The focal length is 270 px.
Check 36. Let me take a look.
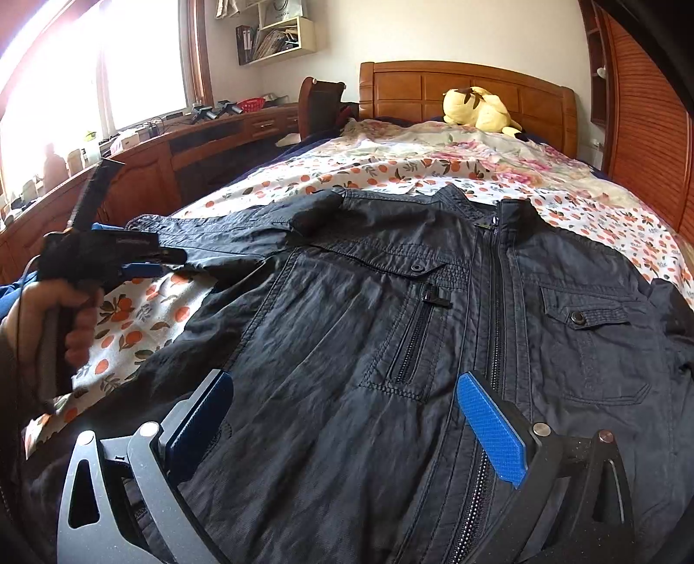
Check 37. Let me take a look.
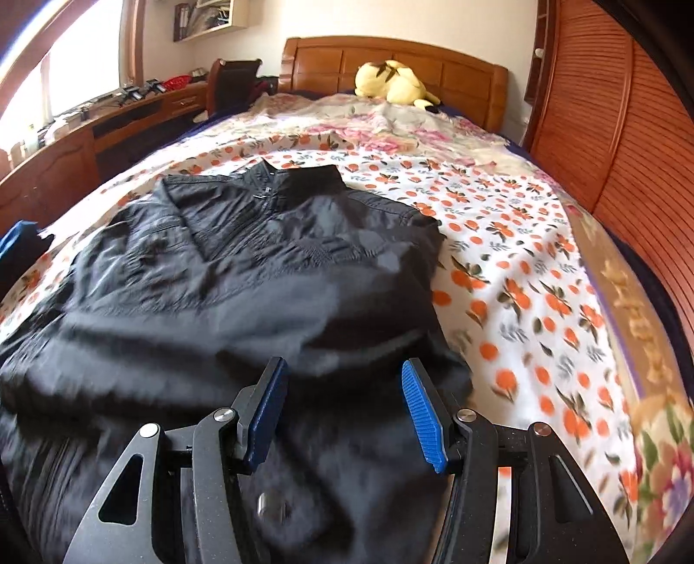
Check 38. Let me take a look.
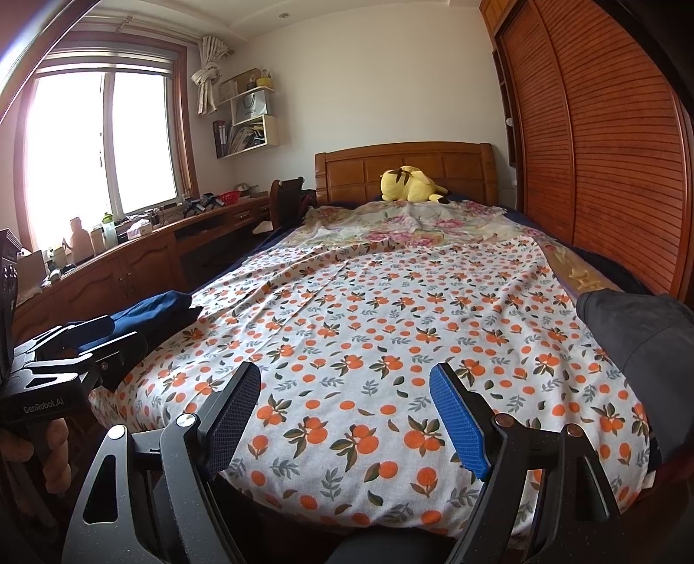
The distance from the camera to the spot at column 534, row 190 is 43.8 inches.
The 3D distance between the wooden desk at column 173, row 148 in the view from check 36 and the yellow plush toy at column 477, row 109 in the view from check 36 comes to 55.4 inches.
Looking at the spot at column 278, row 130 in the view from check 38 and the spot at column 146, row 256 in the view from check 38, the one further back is the spot at column 278, row 130 in the view from check 38.
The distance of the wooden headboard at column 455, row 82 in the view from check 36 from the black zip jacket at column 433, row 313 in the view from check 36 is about 63.3 inches.
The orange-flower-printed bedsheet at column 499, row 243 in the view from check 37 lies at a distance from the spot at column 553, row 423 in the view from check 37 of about 10.4 inches.
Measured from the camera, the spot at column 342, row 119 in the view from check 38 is 72.1 inches away.
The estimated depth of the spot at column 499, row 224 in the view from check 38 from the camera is 39.4 inches.
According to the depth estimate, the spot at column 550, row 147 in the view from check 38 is 32.6 inches from the camera.
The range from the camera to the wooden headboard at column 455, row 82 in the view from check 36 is 42.1 inches.
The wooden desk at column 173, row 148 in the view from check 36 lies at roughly 32.0 inches from the camera.
